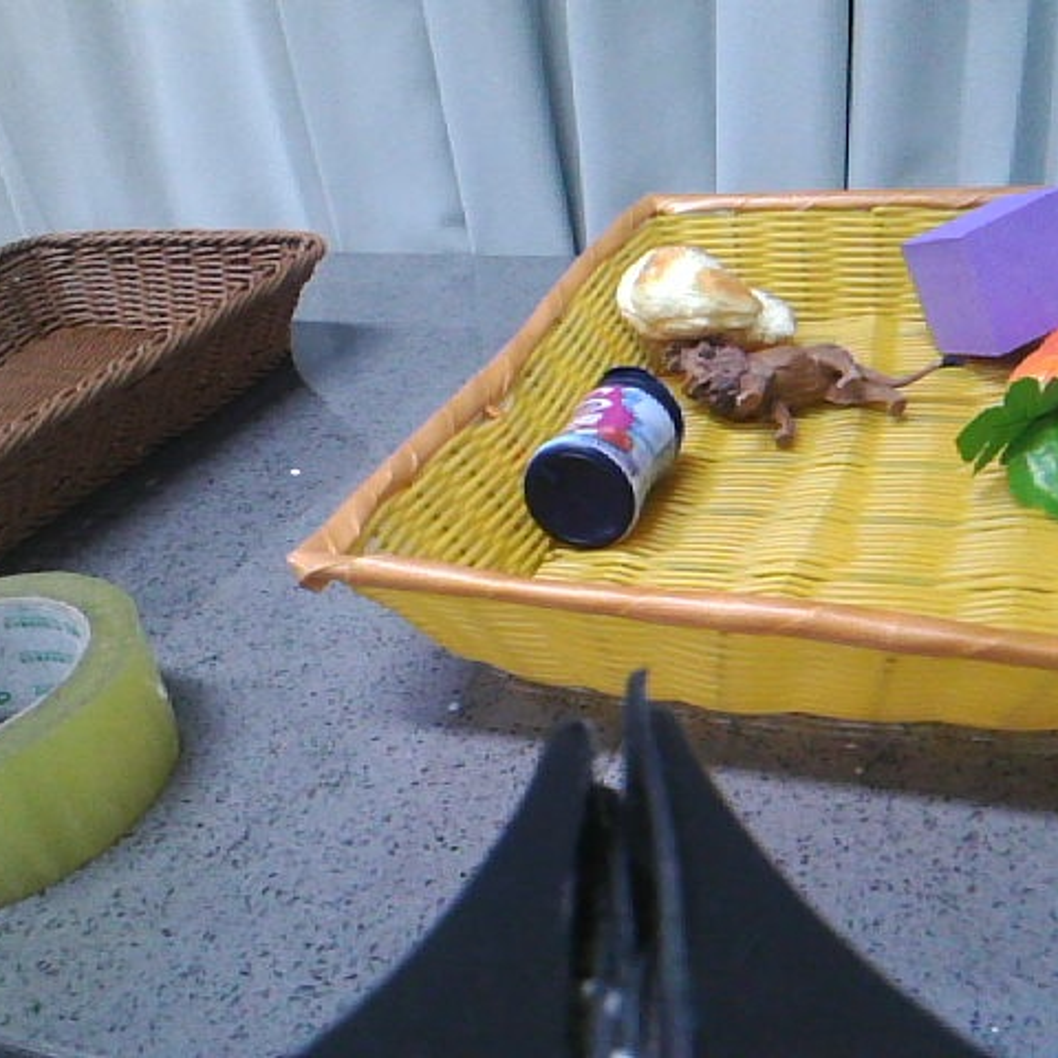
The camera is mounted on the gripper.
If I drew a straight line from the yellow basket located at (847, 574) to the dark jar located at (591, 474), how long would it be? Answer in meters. Approx. 0.104 meters.
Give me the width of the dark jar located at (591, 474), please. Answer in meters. Approx. 0.041 meters.
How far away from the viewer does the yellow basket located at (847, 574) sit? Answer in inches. Approx. 16.1 inches.
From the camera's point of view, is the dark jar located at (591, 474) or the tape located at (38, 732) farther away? The dark jar.
